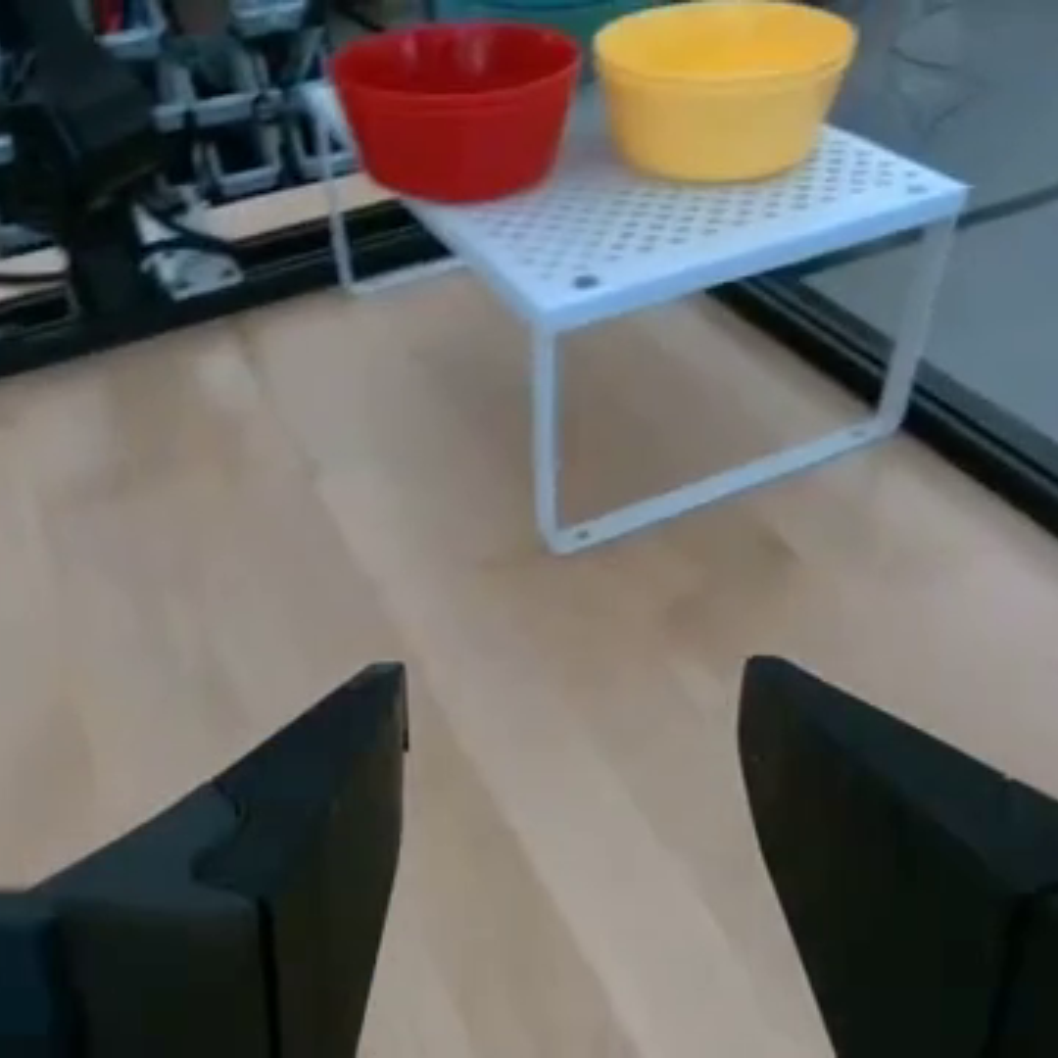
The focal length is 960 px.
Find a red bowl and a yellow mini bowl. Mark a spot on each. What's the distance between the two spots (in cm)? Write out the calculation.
Red bowl: at (448, 157), depth ≈ 43.2 cm
Yellow mini bowl: at (700, 77), depth ≈ 40.3 cm
Gap in the image plane ≈ 11.0 cm
Depth gap = 43.2 - 40.3 = 2.9 cm
Total distance = √(gap in the image plane² + depth gap²) = √(11.0² + 2.9²) = 11.4 cm
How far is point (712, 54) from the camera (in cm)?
47.6
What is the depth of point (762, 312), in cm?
60.4
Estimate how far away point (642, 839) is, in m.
0.35
